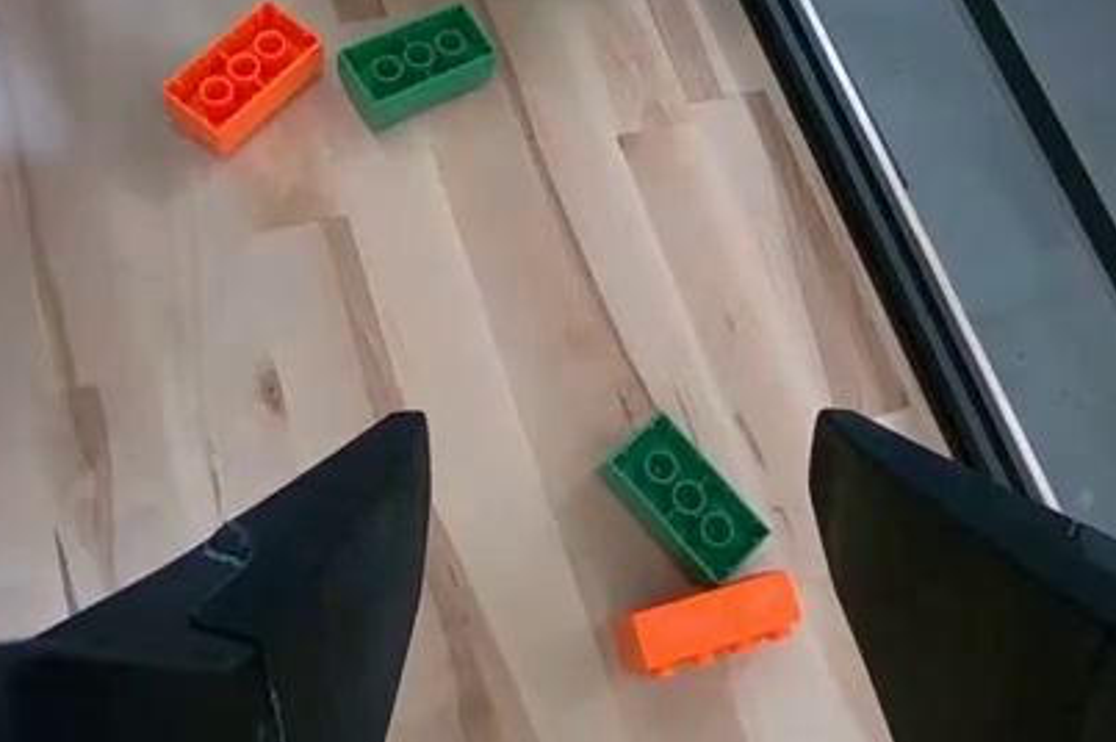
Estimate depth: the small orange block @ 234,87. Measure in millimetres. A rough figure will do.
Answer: The small orange block @ 234,87 sits about 373 mm away.
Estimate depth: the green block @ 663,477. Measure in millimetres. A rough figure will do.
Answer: The green block @ 663,477 sits about 356 mm away.
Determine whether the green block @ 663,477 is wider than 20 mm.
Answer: yes
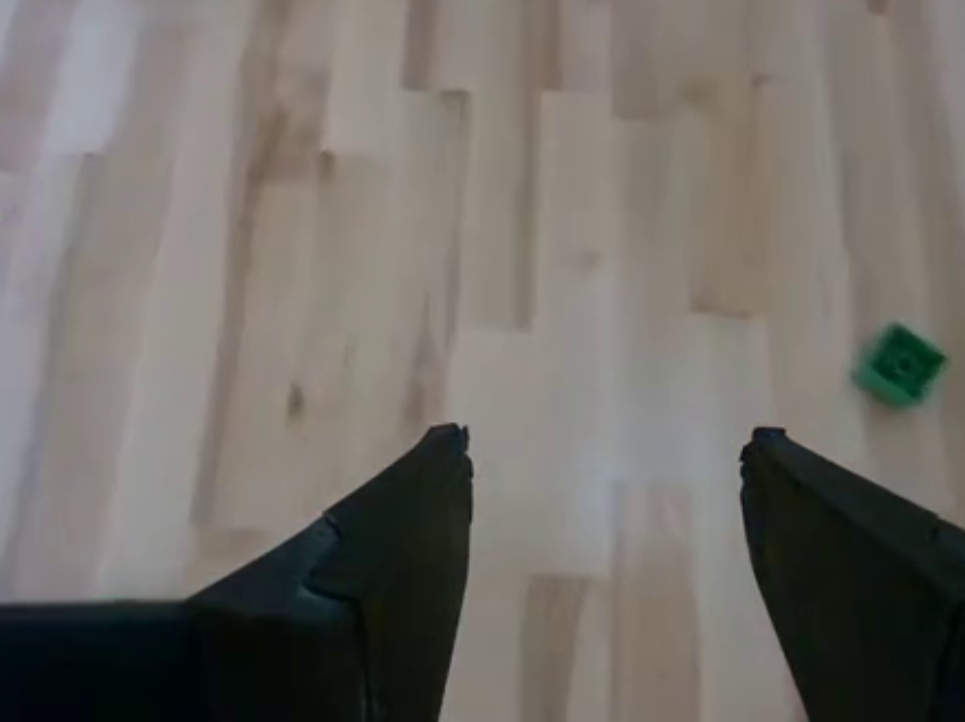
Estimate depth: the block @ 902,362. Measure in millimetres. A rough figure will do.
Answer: The block @ 902,362 sits about 369 mm away.
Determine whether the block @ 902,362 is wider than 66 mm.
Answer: no
